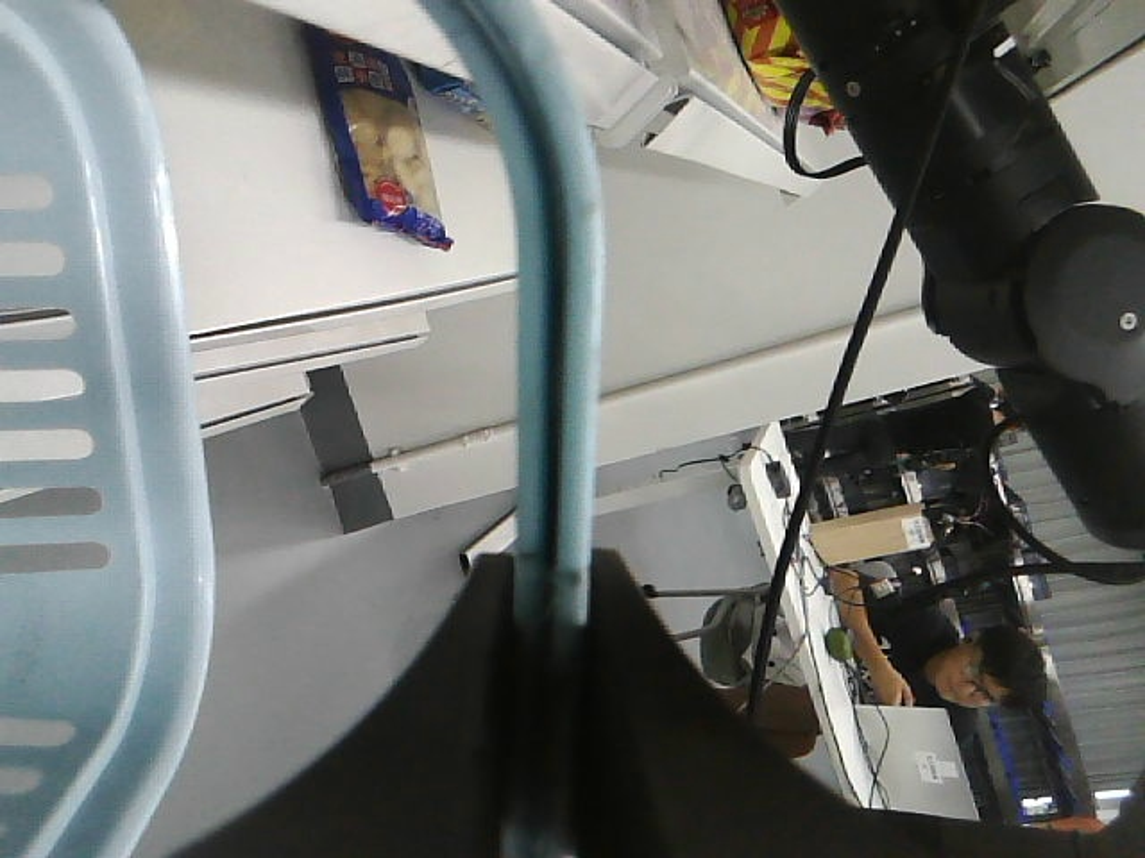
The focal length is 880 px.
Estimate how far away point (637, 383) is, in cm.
139.3
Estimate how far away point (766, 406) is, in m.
1.33
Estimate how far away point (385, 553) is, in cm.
172.9
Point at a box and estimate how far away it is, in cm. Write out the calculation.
Location: (856, 537)
Edge pixels: (867, 513), (876, 557)
Size in the image = √((876 − 867)² + (557 − 513)²) = 45 px
True size ≈ 10.0 cm
Distance from the camera = focal length × true size ÷ size in the image = 880 × 10.0 ÷ 45 = 195.6 cm
